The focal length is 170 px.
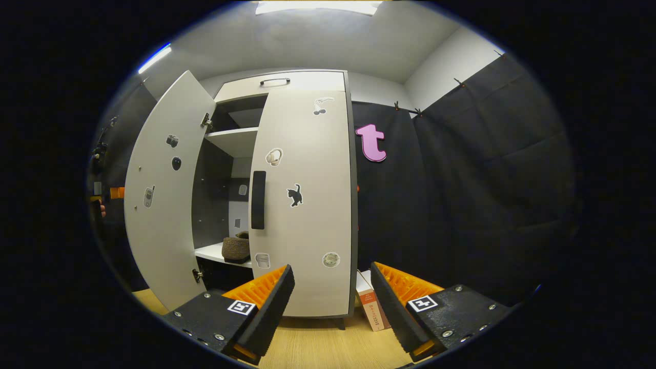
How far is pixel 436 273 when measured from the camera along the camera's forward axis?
2.209 ft

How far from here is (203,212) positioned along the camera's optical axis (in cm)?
46.9

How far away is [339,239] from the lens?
379mm

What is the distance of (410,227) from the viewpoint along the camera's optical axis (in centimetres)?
84.7

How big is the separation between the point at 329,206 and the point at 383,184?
62.0cm

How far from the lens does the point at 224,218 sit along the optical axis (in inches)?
25.37

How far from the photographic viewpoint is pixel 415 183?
2.971 ft

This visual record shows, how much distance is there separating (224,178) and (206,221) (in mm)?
248

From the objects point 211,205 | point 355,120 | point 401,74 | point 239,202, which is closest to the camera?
point 211,205

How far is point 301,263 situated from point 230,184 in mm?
590

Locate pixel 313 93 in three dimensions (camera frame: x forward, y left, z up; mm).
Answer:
(446, 49, 354)

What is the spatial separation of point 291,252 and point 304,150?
11.36 inches

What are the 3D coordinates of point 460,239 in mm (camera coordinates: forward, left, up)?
(613, -696, -307)

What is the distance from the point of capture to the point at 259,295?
0.281 ft

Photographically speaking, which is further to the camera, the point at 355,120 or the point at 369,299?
the point at 355,120

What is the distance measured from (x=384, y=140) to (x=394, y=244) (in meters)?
0.74

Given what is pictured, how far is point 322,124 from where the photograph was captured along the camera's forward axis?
1.387ft

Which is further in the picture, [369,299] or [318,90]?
[318,90]

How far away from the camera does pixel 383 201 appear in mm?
891

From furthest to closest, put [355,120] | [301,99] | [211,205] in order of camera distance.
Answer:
1. [355,120]
2. [211,205]
3. [301,99]

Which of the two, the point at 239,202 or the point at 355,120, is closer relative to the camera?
the point at 239,202

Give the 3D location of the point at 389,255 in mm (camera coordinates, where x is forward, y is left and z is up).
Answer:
(813, -347, -437)

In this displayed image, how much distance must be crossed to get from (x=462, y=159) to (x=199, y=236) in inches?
50.44
